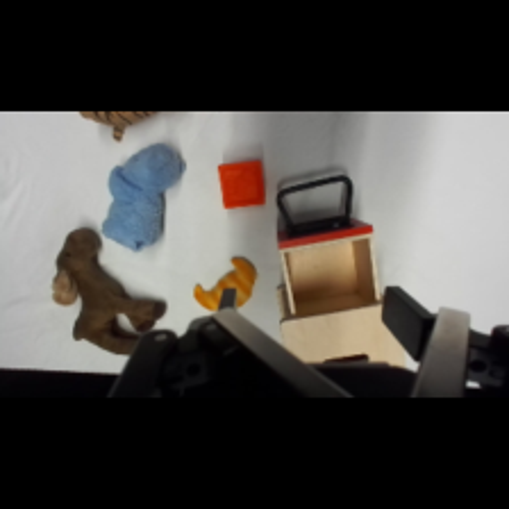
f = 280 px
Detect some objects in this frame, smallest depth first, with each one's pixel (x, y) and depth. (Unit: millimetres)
1. red square block: [242, 182]; 364 mm
2. blue plush toy: [137, 187]; 374 mm
3. wooden box: [330, 305]; 412 mm
4. orange croissant toy: [244, 276]; 442 mm
5. brown plush dog: [78, 271]; 449 mm

